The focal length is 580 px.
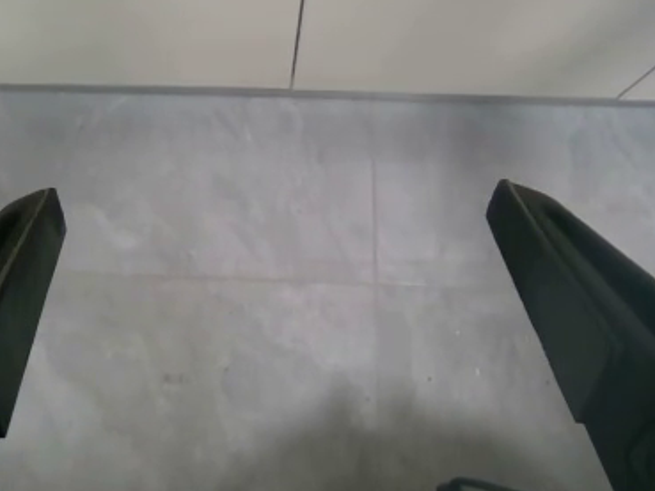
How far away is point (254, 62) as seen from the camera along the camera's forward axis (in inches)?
26.68

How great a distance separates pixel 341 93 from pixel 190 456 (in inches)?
20.79

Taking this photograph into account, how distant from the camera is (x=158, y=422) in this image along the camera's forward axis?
701 mm

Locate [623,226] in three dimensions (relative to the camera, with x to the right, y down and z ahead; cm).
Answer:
(39.9, -2.6, 85.7)

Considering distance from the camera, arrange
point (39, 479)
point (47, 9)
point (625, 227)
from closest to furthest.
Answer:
point (47, 9) < point (39, 479) < point (625, 227)

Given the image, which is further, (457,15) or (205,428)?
(205,428)

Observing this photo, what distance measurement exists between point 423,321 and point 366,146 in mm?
259

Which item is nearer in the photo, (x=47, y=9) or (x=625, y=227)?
(x=47, y=9)

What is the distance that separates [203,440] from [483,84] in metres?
0.56

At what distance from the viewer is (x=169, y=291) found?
29.41 inches

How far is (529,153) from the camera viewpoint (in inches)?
34.25

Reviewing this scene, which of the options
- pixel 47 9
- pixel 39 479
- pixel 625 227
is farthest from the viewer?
pixel 625 227

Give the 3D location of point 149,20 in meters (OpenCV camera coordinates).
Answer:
(-0.188, -0.238, 0.589)

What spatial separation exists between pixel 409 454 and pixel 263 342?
220 mm

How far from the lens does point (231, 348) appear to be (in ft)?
2.41

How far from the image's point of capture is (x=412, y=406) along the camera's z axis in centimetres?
74.1

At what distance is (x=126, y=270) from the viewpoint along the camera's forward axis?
2.452 ft

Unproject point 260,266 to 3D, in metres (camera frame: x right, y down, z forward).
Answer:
(-0.092, 0.031, 0.772)

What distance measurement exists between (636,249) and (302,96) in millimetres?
502

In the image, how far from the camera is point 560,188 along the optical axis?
0.86 metres

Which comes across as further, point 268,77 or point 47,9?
point 268,77

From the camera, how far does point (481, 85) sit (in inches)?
29.40

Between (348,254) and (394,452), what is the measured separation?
0.25 meters
